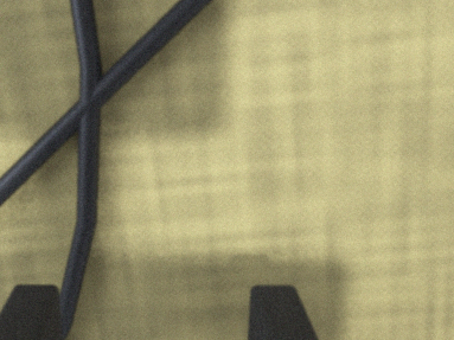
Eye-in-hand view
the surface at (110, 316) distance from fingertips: 1.0 in
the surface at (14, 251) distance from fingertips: 1.6 in
